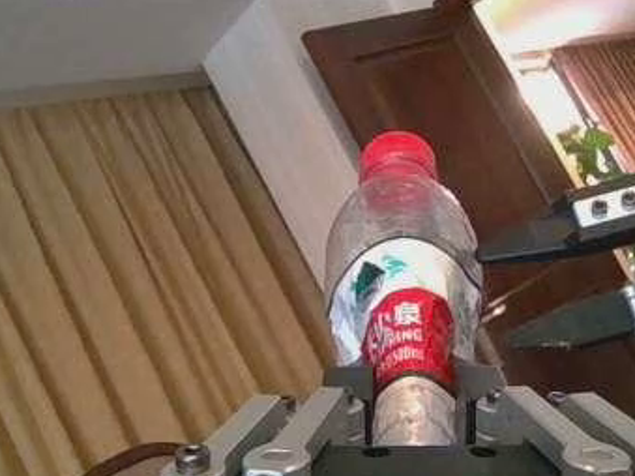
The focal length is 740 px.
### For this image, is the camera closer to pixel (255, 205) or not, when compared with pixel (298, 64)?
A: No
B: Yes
A: No

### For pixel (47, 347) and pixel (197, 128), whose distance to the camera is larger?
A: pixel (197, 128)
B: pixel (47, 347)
A: pixel (197, 128)

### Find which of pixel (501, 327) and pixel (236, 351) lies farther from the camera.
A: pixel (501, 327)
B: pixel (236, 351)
B: pixel (236, 351)

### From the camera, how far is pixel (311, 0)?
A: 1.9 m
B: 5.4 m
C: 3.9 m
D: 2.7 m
D: 2.7 m

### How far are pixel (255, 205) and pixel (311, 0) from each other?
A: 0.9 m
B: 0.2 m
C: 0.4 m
A: 0.9 m

